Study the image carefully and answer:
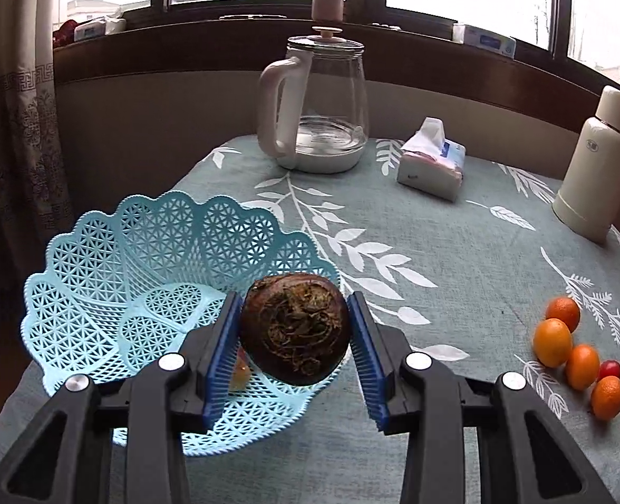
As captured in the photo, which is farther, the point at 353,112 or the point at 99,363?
the point at 353,112

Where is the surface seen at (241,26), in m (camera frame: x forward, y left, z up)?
(0.528, 0.135, 0.452)

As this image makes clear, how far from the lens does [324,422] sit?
186 millimetres

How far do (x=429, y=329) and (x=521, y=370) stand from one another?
3.69 inches

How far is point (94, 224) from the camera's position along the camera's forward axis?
210 mm

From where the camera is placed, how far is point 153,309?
0.740 feet

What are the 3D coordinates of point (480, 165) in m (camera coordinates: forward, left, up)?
(0.526, -0.317, 0.151)

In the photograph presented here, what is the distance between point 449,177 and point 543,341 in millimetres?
262

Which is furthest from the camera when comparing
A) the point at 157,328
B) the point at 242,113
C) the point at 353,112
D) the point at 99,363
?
the point at 242,113

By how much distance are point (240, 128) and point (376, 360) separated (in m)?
0.671

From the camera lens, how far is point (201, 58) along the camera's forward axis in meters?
0.573

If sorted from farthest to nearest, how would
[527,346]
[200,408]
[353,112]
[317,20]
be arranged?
[317,20]
[353,112]
[527,346]
[200,408]

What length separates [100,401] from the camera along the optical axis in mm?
64

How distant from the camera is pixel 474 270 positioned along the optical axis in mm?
313

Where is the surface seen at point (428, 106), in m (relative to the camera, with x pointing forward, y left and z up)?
(0.588, -0.249, 0.292)

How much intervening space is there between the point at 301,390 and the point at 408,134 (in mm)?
596

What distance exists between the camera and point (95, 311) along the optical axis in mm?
196

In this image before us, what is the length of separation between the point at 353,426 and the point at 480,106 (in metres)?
0.653

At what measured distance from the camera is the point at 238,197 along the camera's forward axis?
14.44 inches

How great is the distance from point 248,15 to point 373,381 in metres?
0.740

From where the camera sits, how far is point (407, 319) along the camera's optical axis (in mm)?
259

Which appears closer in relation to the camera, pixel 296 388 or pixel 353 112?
pixel 296 388

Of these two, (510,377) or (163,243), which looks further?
(163,243)
